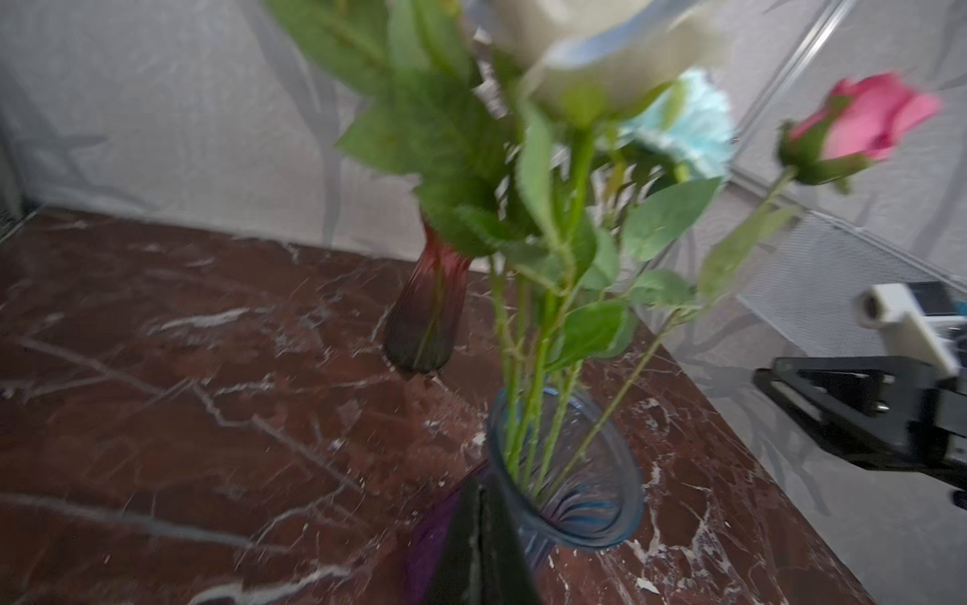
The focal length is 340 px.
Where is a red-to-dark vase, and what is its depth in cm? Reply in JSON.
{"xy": [429, 313], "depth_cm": 44.3}
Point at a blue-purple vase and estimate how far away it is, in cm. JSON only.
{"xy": [618, 502], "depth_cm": 20.0}
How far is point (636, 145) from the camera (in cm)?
17.2
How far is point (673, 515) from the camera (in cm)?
47.6
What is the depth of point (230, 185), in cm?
54.8
